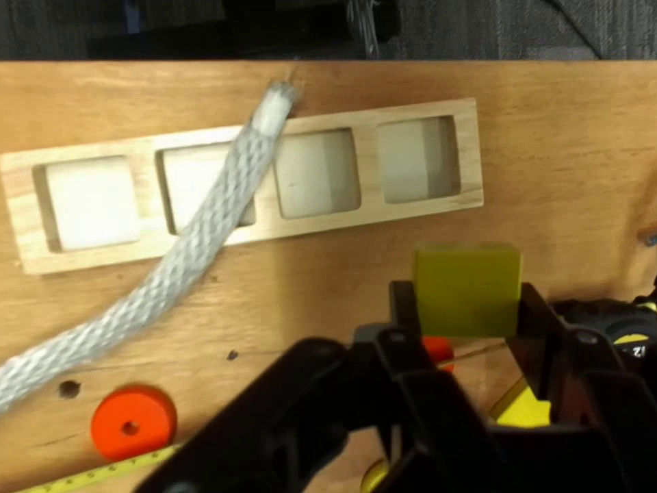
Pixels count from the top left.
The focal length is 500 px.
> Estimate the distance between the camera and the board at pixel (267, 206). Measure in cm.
23.9 centimetres.
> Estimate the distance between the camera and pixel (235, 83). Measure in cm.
24.3 centimetres.
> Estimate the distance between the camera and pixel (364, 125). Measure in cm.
23.8 centimetres.
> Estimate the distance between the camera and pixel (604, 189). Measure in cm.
26.8 centimetres.
